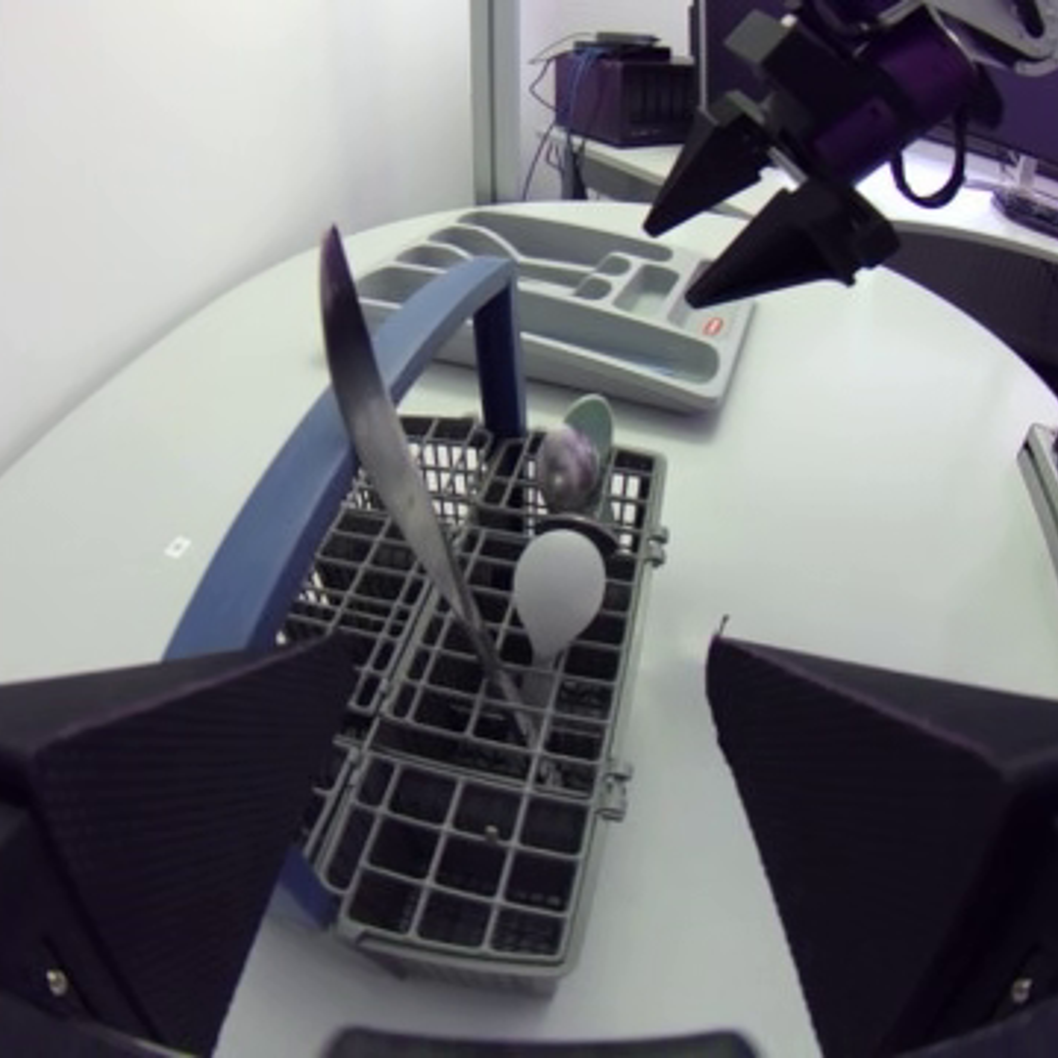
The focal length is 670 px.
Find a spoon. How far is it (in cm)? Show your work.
Location: (562, 568)
Opposite edges: (511, 596), (582, 631)
Apparent size = √((582 − 511)² + (631 − 596)²) = 79 px
True size ≈ 2.4 cm
Distance from the camera = focal length × true size ÷ apparent size = 670 × 2.4 ÷ 79 = 20.4 cm
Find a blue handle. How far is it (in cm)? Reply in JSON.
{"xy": [263, 559], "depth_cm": 11.7}
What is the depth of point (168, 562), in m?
0.401
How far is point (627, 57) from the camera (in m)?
1.224
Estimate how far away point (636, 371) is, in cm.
49.9
